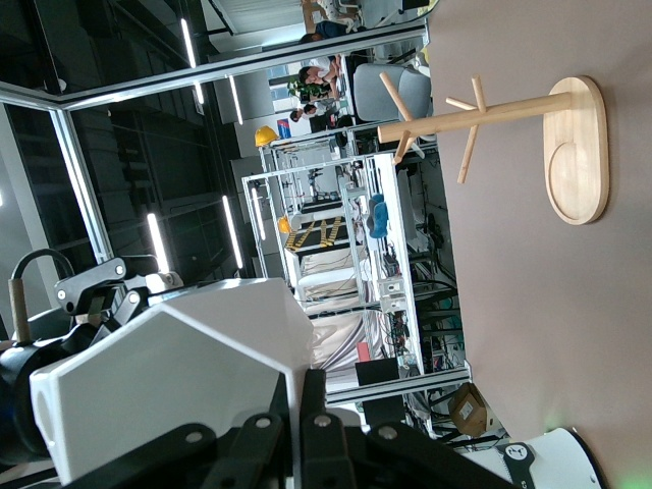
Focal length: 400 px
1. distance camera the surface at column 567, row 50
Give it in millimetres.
568 millimetres.
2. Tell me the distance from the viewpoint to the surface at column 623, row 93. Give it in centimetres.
48 centimetres.
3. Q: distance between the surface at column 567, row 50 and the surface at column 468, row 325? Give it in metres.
0.89 metres.
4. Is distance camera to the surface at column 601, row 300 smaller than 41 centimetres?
No.
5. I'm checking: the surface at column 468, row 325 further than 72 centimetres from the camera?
Yes.
